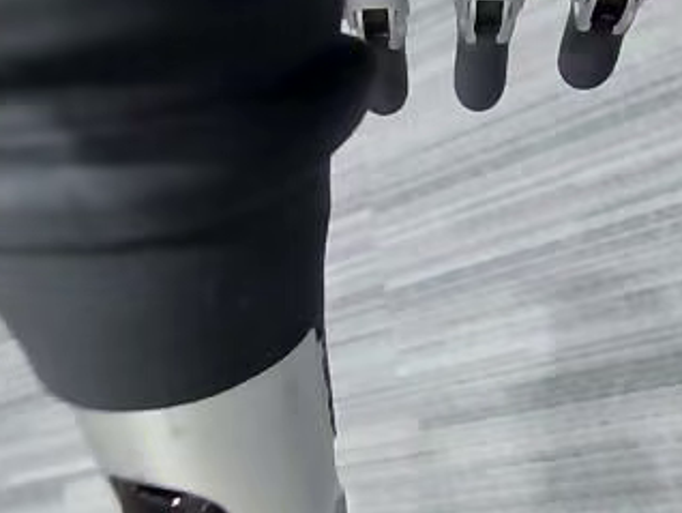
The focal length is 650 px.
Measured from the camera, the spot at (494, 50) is 0.175 m away.
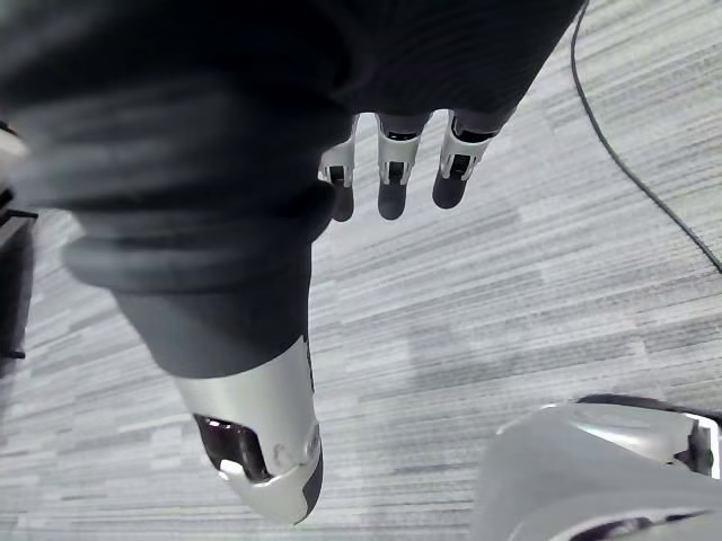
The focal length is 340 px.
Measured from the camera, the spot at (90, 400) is 1.032 m away.
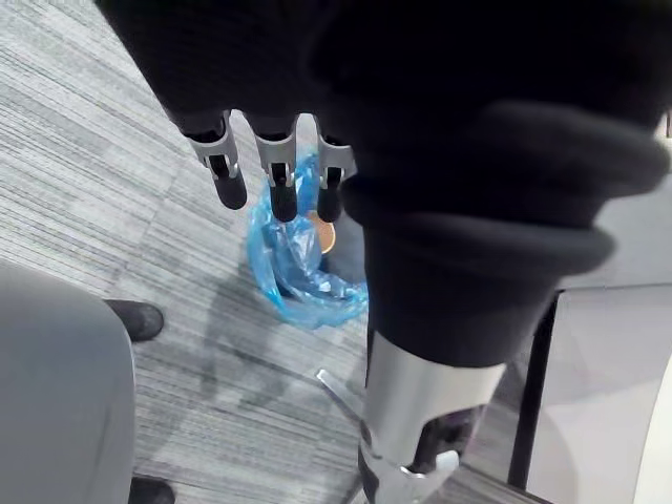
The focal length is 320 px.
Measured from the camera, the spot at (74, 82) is 0.500 m away.
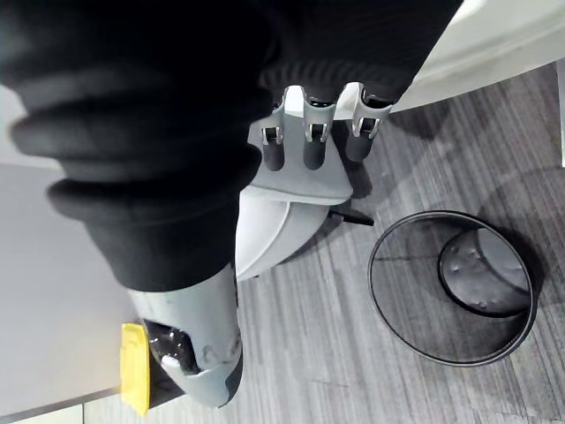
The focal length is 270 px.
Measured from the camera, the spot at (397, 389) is 0.655 m away.
